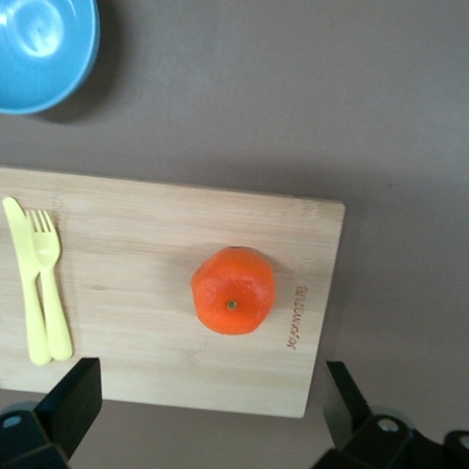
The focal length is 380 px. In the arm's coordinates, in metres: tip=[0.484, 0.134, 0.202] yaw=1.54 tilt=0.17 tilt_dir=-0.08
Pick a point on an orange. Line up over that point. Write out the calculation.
Orange: pixel (232, 290)
Spot straight below the gripper: (225, 268)
Gap right in the picture ~ 0.006 m
Gap up in the picture ~ -0.017 m
Picture right, in the arm's axes = (cos(yaw), sin(yaw)) = (cos(1.54), sin(1.54)) = (0.031, 1.000)
Picture up, in the arm's axes = (-sin(yaw), cos(yaw)) = (-1.000, 0.031)
Move = gap right * picture right + gap up * picture up = 0.006 * (0.031, 1.000) + (-0.017) * (-1.000, 0.031) = (0.017, 0.005) m
Target = tip + move = (0.484, 0.134) + (0.017, 0.005) = (0.501, 0.139) m
Distance to move = sqrt(0.017**2 + 0.005**2) = 0.018 m
Already lined up (within 0.02 m)? 0.018 < 0.02, so yes
